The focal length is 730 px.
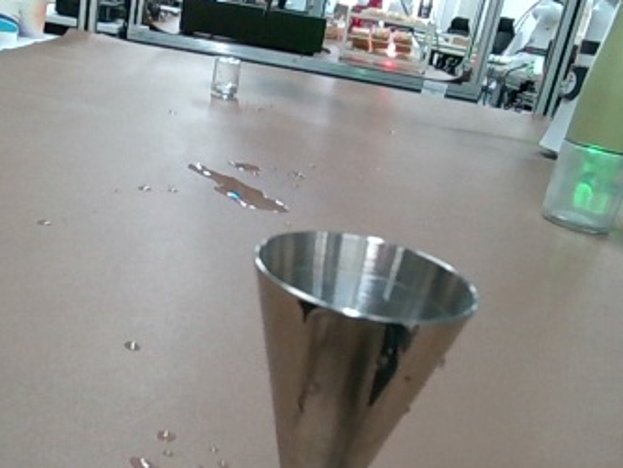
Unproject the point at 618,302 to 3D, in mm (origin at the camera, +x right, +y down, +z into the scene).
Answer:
(231, 53, 560)

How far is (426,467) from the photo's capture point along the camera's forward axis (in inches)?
11.79

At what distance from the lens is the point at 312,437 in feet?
0.502

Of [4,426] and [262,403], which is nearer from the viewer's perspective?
[4,426]

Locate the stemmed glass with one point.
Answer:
(344, 442)

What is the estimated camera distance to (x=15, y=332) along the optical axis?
13.12 inches

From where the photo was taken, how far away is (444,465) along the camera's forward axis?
0.304 meters

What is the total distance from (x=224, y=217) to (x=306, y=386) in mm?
436

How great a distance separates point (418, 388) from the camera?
0.153m

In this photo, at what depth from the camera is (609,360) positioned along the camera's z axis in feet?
1.466

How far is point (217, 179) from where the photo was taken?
678 millimetres

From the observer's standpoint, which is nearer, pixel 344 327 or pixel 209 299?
pixel 344 327

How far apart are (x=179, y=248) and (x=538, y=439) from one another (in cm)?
25.7

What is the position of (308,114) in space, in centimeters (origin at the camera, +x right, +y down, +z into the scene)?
(-0.6, -19.1, 117.4)

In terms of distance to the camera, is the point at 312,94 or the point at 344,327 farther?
the point at 312,94

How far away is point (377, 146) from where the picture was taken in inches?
39.74

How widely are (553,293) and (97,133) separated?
19.07 inches

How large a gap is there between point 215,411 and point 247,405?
1.6 centimetres
